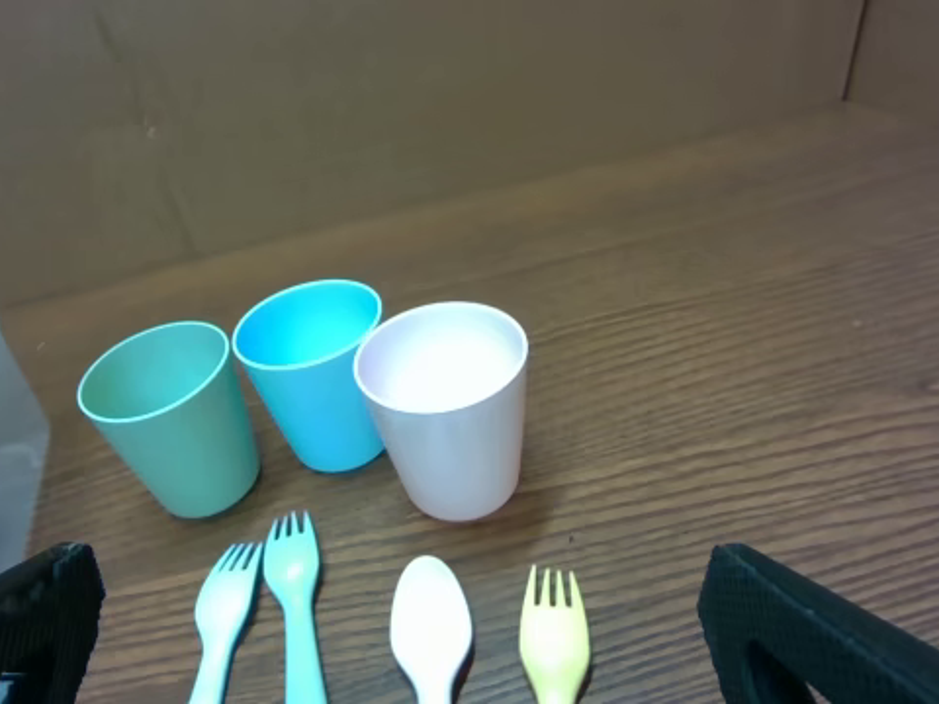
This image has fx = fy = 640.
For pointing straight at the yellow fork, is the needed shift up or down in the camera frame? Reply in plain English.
Go down.
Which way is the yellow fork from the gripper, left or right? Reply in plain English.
Right.
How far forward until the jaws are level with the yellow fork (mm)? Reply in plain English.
94 millimeters.
